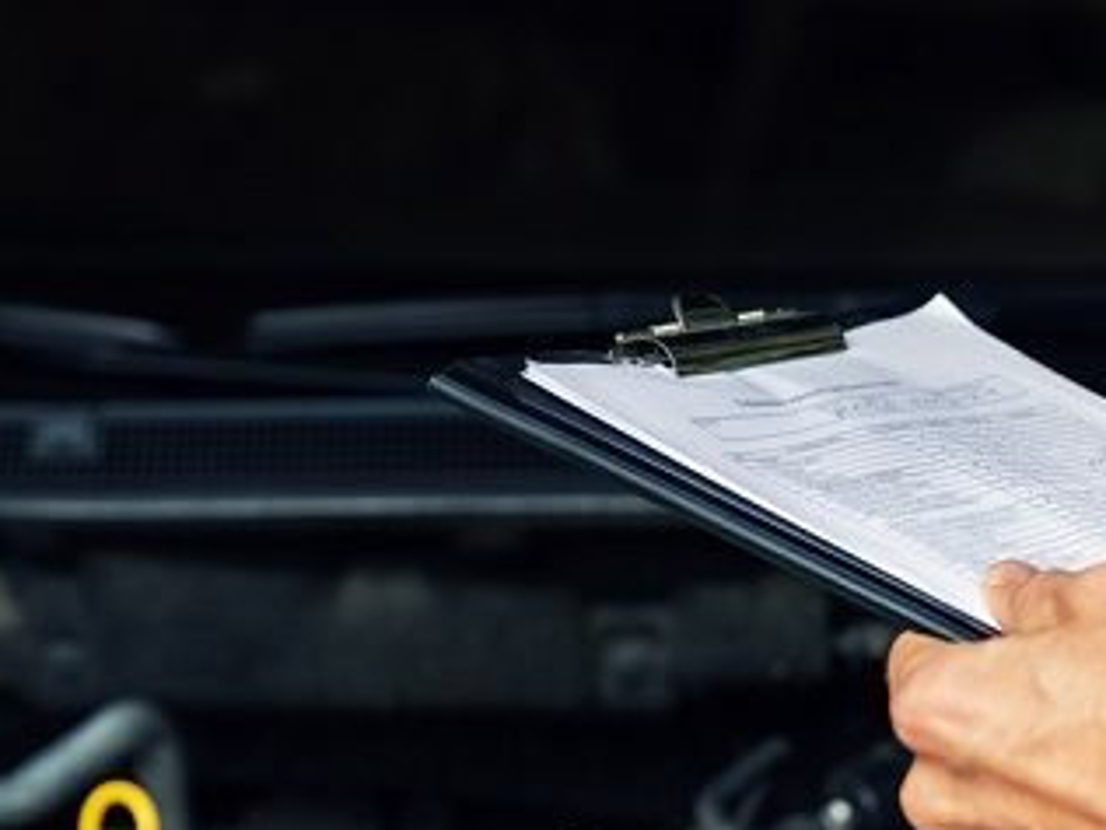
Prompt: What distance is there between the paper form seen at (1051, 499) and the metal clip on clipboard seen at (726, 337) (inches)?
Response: It comes to 5.0 in.

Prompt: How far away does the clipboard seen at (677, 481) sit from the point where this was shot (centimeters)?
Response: 131.4 cm from the camera.

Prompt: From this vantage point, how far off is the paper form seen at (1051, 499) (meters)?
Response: Roughly 1.373 m.

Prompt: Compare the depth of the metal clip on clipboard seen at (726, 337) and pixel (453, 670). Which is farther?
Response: Probably pixel (453, 670).

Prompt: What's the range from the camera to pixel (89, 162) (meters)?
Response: I'd say 2.139 m.

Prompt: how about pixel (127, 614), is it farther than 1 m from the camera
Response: yep

